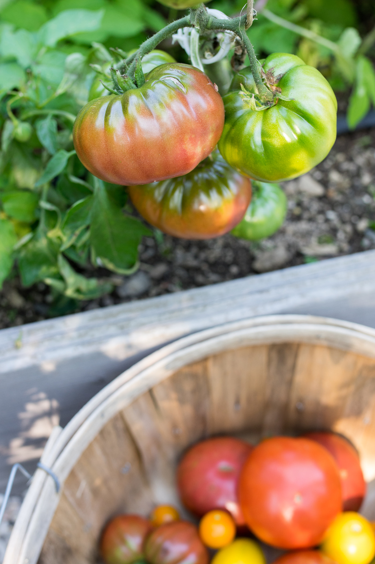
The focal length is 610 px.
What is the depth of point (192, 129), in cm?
33.1
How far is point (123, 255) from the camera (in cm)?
50.6
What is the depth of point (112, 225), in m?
0.48
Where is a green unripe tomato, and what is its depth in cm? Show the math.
Pixel: (279, 123)
Endpoints: (244, 173), (315, 68)
Size in pixels = √((315 − 244)² + (173 − 68)²) = 127 px
True size ≈ 7.2 cm
Depth = focal length × true size / size in pixels = 610 × 7.2 / 127 = 34.6 cm
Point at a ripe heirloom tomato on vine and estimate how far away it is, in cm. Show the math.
Pixel: (150, 127)
Endpoints: (79, 158), (220, 98)
Size in pixels = √((220 − 79)² + (158 − 98)²) = 153 px
True size ≈ 8.3 cm
Depth = focal length × true size / size in pixels = 610 × 8.3 / 153 = 33.1 cm
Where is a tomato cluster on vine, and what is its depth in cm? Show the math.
Pixel: (190, 132)
Endpoints: (75, 146), (335, 137)
Size in pixels = √((335 − 75)² + (146 − 137)²) = 260 px
True size ≈ 14.7 cm
Depth = focal length × true size / size in pixels = 610 × 14.7 / 260 = 34.5 cm
